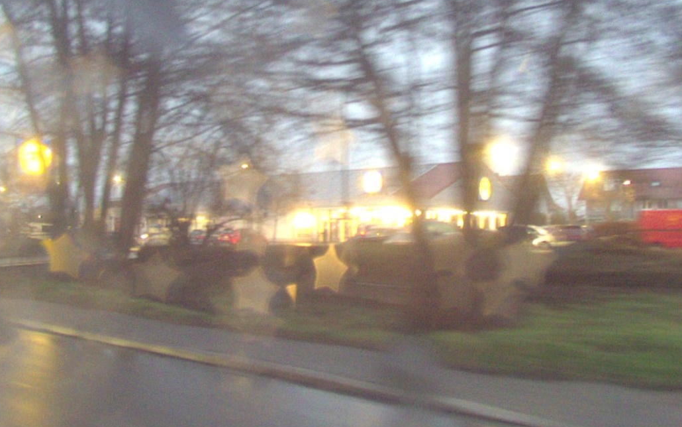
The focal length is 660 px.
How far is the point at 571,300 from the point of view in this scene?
484 inches

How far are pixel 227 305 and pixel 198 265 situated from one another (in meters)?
5.29

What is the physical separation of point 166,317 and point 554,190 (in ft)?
21.8

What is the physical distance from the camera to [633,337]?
771cm

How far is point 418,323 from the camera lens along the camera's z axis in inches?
478

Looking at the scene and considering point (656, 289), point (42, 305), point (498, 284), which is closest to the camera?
point (498, 284)

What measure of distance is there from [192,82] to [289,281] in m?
9.01

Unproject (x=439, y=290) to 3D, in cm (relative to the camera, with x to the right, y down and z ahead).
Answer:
(179, 136, 1224)

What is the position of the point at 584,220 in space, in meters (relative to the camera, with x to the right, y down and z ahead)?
(5.63, 0.16, 15.73)

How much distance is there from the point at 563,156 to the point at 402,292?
17.7 feet

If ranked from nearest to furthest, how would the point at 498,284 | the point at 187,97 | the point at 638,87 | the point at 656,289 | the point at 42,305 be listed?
1. the point at 638,87
2. the point at 187,97
3. the point at 498,284
4. the point at 656,289
5. the point at 42,305

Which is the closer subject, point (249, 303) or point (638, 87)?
point (638, 87)

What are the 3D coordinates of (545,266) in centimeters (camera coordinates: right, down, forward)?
(412, 104, 1369)

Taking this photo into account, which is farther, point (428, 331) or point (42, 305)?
point (42, 305)

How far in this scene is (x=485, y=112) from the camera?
12.4 metres

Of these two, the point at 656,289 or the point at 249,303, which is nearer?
the point at 656,289

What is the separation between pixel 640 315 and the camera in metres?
10.1

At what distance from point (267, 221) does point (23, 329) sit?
15.0 meters

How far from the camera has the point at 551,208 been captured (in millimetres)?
11050

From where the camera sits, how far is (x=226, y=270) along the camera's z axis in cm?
2117

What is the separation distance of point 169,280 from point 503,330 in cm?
1416

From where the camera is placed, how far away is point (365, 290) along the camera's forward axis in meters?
15.5

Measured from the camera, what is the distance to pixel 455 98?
38.5 feet
